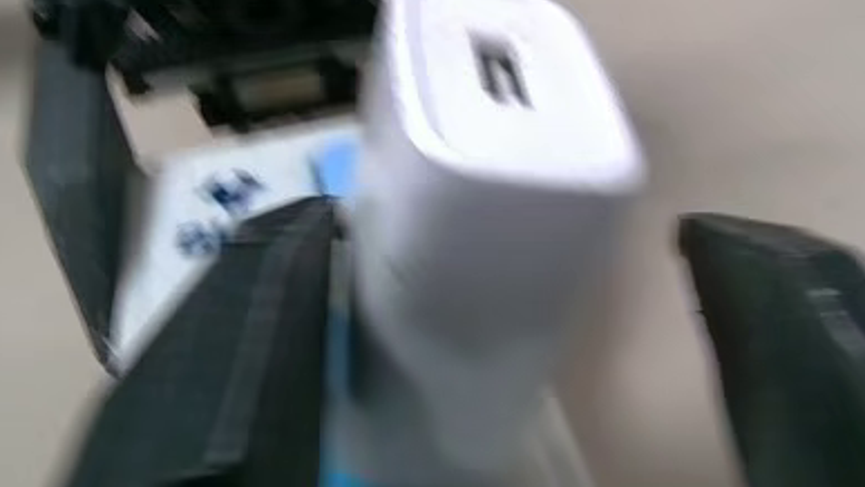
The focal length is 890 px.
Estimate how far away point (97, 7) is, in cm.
15.8
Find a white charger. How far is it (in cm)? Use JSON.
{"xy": [499, 159], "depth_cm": 7.6}
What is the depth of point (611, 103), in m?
0.087
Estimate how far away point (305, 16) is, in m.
0.174
